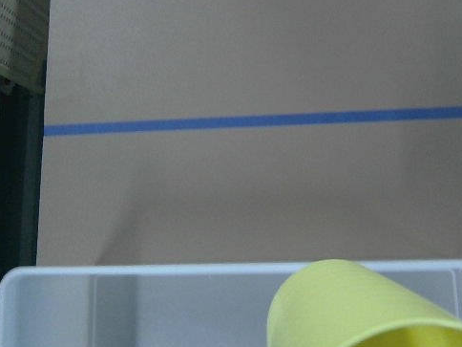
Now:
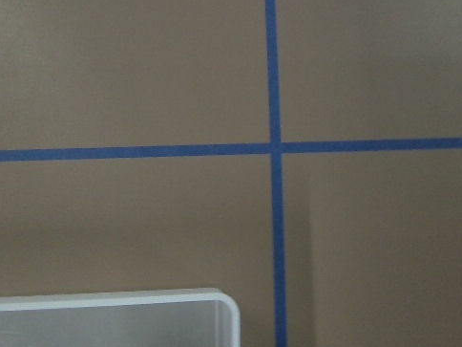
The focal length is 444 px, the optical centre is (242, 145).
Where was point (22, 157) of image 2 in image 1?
[236, 124]
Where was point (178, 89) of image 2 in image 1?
[392, 50]
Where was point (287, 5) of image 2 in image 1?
out of view
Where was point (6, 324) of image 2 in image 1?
[232, 291]
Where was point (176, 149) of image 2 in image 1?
[395, 113]
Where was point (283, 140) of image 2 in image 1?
out of view
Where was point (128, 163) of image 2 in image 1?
[344, 129]
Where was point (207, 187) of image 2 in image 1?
[432, 153]
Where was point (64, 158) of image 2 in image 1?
[278, 124]
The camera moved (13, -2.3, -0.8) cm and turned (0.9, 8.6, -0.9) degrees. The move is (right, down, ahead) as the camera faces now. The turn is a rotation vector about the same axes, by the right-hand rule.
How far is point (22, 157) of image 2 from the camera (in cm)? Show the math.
In image 1: (236, 124)
Lens distortion: small
Without the rotation = (236, 124) rotated by (-0.9, -8.6, 0.9) degrees = (169, 130)
Parallax in x = 169 − 22 = 147 px
Pixels from centre = 169 − 242 = -73 px
Depth = (focal length × move right − pixels from centre × move ahead) / parallax = (444 × 13 − (-73) × (-0.8)) / 147 = (5772 − 58.4) / 147 = 5713.6 / 147 = 38.9 cm
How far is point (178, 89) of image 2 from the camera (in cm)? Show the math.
In image 1: (392, 50)
Lens distortion: small
Without the rotation = (392, 50) rotated by (-0.9, -8.6, 0.9) degrees = (322, 62)
Parallax in x = 322 − 178 = 144 px
Pixels from centre = 322 − 242 = 80 px
Depth = (focal length × move right − pixels from centre × move ahead) / parallax = (444 × 13 − 80 × (-0.8)) / 144 = (5772 − (-64)) / 144 = 5836 / 144 = 40.5 cm
